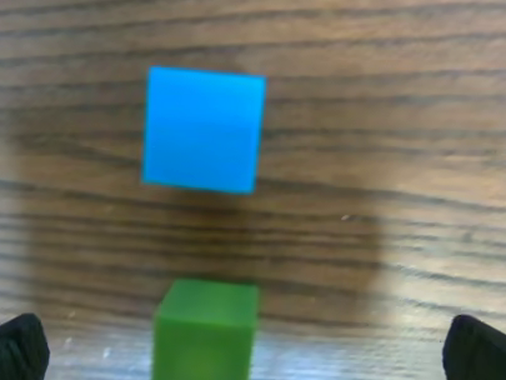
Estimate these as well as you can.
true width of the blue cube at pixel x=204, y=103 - 26mm.
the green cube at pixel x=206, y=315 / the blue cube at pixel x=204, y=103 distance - 53mm.
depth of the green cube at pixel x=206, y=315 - 106mm.
